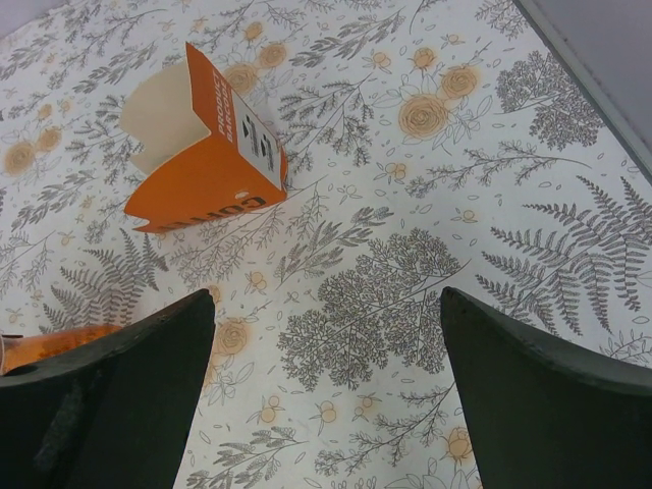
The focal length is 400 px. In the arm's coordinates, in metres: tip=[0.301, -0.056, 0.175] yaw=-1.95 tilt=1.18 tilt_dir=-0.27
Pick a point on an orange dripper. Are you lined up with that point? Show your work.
Orange dripper: at (51, 341)
Where the gripper would land if it went straight down: (383, 335)
Offset right in the picture ≈ -0.243 m
Offset up in the picture ≈ -0.003 m
Picture right, in the arm's axes = (cos(yaw), sin(yaw)) = (cos(-1.95), sin(-1.95)) = (-0.370, -0.929)
Picture up, in the arm's axes = (-sin(yaw), cos(yaw)) = (0.929, -0.370)
Move = offset right * picture right + offset up * picture up = -0.243 * (-0.370, -0.929) + (-0.003) * (0.929, -0.370) = (0.087, 0.227) m
Goal = tip + move = (0.301, -0.056) + (0.087, 0.227) = (0.388, 0.171) m
Length of the move = sqrt(0.087^2 + 0.227^2) = 0.243 m
Lined up (within 0.02 m)? 0.243 >= 0.02, so no
